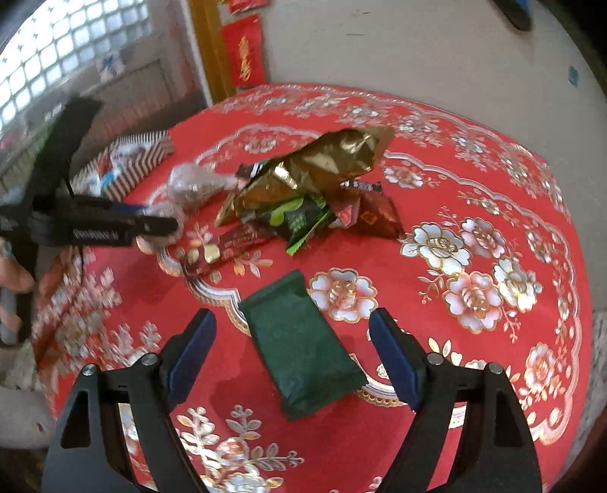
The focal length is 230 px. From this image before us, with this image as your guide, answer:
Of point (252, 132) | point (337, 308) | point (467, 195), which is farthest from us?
point (252, 132)

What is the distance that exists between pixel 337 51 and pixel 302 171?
20.89 inches

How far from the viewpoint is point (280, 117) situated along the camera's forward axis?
37.8 centimetres

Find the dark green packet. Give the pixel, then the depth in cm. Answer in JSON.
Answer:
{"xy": [299, 348], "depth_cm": 13.5}

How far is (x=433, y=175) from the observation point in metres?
0.240

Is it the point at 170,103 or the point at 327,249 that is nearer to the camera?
the point at 327,249

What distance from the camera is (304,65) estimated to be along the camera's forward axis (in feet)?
1.661

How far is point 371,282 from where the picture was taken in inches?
6.61

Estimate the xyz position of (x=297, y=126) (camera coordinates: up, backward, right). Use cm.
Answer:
(19.8, -34.3, 1.1)

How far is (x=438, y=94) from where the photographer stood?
0.372 metres

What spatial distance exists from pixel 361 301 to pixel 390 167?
0.180 metres

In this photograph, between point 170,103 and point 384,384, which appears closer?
point 384,384

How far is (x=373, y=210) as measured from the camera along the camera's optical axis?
0.170m

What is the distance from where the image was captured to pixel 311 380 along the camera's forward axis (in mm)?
122

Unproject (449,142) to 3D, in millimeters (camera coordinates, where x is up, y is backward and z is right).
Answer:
(176, -291, 261)

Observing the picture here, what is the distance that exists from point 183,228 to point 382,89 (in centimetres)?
55.4

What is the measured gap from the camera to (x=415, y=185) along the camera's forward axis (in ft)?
0.755

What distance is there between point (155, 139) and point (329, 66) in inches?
18.44
